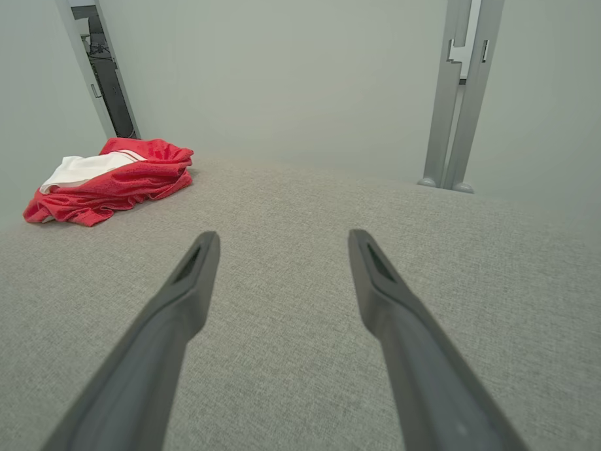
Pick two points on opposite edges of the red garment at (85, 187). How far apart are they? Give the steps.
True span ≈ 23.3 cm
Edge pixels: (24, 212), (187, 148)
Apparent span = √((187 - 24)² + (212 - 148)²) = 175 px
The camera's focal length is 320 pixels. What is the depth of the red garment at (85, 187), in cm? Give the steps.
Depth = focal length × true span / apparent span = 320 × 23.3 / 175 = 42.6 cm
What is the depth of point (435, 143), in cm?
63.9
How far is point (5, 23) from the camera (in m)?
0.67
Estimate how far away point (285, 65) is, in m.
0.73
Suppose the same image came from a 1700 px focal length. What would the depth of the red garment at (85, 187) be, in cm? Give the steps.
Depth = focal length × true span / apparent span = 1700 × 23.3 / 175 = 226.3 cm
